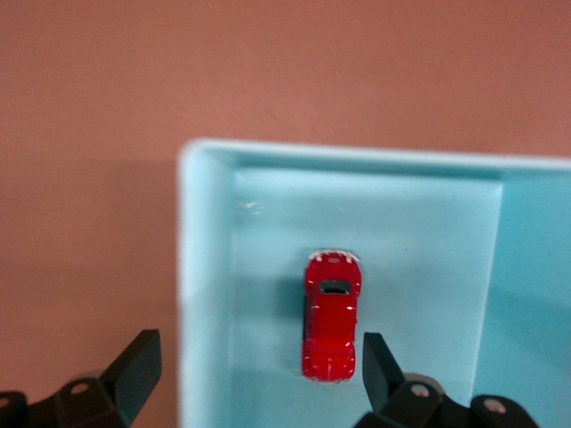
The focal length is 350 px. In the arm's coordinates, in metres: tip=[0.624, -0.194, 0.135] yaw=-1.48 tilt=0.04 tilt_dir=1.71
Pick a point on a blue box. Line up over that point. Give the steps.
Blue box: pixel (459, 238)
Spot straight below the gripper: (280, 266)
Offset right in the picture ≈ 0.151 m
Offset up in the picture ≈ 0.023 m
Picture right, in the arm's axes = (cos(yaw), sin(yaw)) = (cos(-1.48), sin(-1.48)) = (0.091, -0.996)
Picture up, in the arm's axes = (-sin(yaw), cos(yaw)) = (0.996, 0.091)
Move = offset right · picture right + offset up · picture up = 0.151 · (0.091, -0.996) + 0.023 · (0.996, 0.091) = (0.037, -0.148) m
New position = tip + move = (0.624, -0.194) + (0.037, -0.148) = (0.661, -0.342) m
Length of the move = √(0.037² + (-0.148)²) = 0.153 m
Lined up already (within 0.02 m)? 0.153 ≥ 0.02, so no
